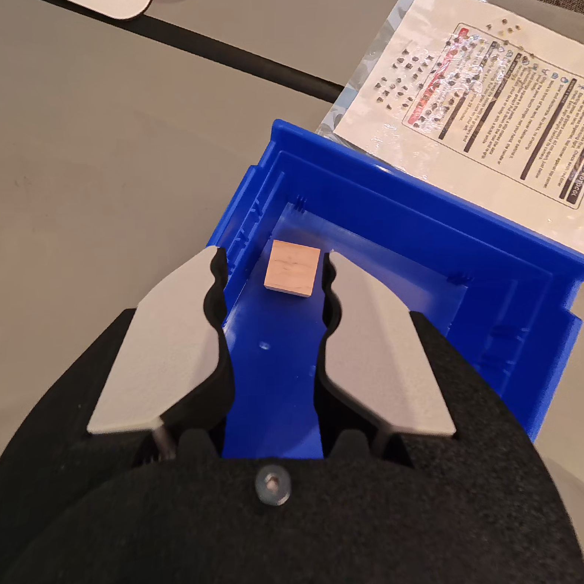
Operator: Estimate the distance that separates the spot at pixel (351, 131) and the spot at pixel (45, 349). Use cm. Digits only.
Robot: 35.8
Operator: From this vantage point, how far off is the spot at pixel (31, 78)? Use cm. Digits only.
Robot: 28.9
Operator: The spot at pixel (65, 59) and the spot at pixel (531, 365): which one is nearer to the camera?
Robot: spot at pixel (531, 365)
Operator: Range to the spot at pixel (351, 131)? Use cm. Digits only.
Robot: 28.6
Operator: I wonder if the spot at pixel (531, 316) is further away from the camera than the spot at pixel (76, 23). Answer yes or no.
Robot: no
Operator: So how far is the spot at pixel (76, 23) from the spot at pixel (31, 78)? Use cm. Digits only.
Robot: 7.7
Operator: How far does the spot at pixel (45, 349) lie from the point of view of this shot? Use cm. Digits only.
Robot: 27.3
